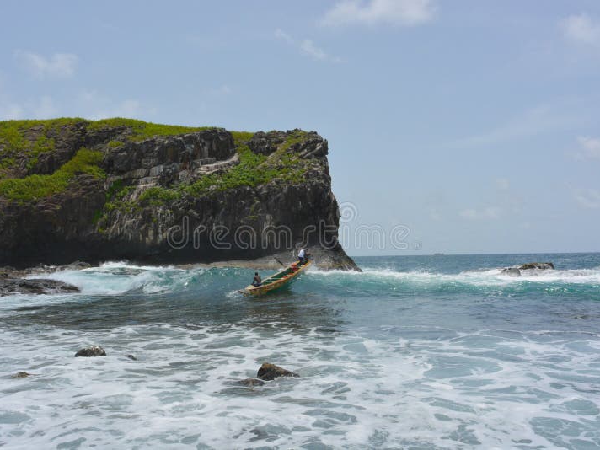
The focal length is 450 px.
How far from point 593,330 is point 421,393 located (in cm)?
846

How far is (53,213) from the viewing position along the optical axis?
4158cm

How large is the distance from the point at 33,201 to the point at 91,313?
29636mm

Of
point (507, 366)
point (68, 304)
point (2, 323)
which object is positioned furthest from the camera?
point (68, 304)

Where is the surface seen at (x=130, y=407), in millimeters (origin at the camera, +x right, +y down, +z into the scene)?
(-2596, 2788, 6872)

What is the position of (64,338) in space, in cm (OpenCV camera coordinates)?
(-653, 314, 1244)

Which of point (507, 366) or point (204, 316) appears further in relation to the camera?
point (204, 316)

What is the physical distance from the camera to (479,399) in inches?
291

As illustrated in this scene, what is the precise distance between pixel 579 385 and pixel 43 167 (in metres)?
48.7

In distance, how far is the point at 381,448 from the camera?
18.2ft

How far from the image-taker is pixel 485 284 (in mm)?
28155

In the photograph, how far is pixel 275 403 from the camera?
7038 millimetres

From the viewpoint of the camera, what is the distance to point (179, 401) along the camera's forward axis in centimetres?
712

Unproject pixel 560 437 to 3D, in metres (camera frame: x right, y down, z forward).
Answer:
(3.43, 2.80, 6.00)

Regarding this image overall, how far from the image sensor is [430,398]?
24.4 feet

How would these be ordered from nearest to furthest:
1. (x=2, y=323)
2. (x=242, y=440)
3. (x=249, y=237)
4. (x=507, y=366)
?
(x=242, y=440) → (x=507, y=366) → (x=2, y=323) → (x=249, y=237)

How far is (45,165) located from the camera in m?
45.0

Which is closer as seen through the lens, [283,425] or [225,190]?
[283,425]

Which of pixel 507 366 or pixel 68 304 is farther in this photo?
pixel 68 304

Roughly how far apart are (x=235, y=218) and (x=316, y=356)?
32604mm

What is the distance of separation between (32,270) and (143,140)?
16.3m

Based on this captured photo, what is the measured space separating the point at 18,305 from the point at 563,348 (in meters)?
21.0

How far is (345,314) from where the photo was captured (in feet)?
54.2
